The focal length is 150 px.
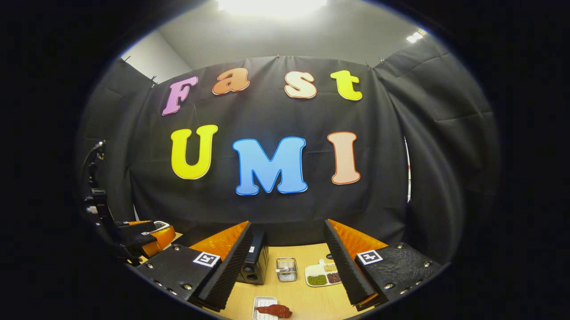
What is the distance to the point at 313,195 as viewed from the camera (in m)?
0.650

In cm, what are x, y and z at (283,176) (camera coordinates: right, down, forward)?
(-1.1, 7.1, 64.8)

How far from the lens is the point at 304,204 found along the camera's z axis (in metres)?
0.645

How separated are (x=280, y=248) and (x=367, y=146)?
758 mm

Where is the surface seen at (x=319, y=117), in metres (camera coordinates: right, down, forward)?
(0.170, -0.265, 0.682)

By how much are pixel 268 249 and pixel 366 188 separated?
1.975ft

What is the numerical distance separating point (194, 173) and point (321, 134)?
2.214ft

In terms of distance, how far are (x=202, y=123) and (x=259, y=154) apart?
37.2cm

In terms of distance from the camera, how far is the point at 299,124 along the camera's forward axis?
67.3 centimetres

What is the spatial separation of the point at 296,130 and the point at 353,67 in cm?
79.3

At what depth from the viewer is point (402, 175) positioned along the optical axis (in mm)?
598

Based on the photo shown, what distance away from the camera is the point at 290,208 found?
64.0 cm

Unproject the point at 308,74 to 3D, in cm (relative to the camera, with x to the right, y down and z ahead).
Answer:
(14.2, -61.7, 71.1)

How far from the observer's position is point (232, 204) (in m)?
0.627

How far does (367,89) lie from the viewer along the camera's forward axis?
0.718 m

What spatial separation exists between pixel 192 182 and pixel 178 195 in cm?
13.8

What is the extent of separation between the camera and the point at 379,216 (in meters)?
0.609

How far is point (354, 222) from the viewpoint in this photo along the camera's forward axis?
2.104 ft
